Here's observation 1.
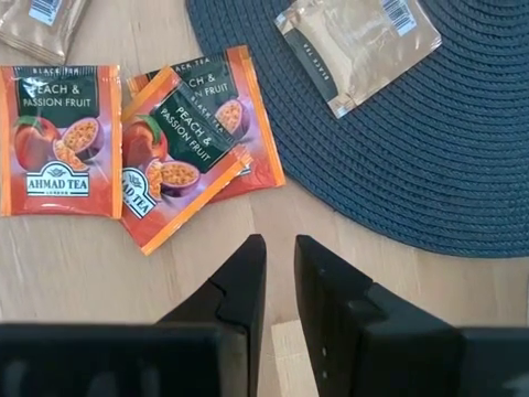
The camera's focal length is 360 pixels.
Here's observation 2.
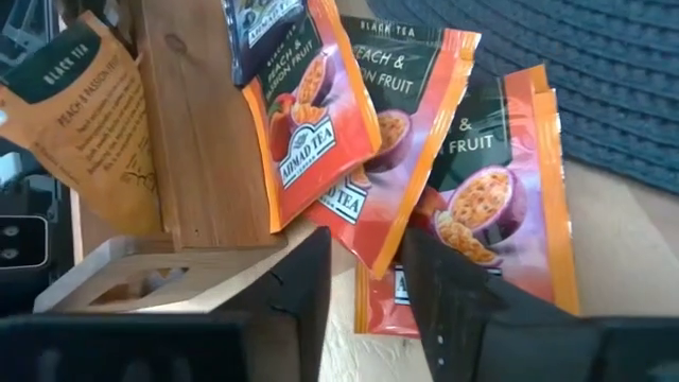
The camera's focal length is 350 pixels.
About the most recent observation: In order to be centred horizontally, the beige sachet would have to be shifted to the right.
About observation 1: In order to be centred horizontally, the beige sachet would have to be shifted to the left.
